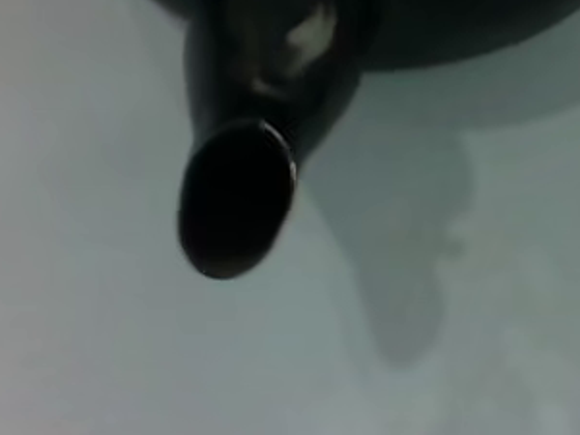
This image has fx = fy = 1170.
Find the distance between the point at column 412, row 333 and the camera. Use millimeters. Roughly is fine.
219mm
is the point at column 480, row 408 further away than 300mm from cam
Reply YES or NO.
NO
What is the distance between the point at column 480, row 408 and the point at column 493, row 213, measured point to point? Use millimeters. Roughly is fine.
37mm
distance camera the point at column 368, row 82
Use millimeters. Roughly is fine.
229mm
